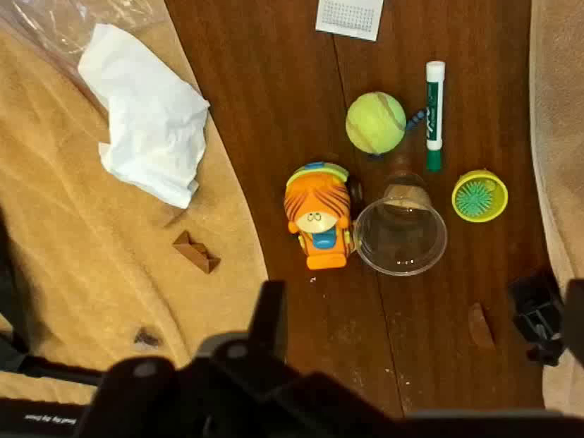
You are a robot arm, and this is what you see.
Depth-wise, which is further back, the spot at pixel (458, 292) or the spot at pixel (534, 340)? The spot at pixel (458, 292).
Quick one: how much further out is the spot at pixel (487, 118) than the spot at pixel (326, 415)? About 462 mm.
Measure the spot at pixel (209, 405) to the spot at pixel (458, 292), straight line. About 611 mm.
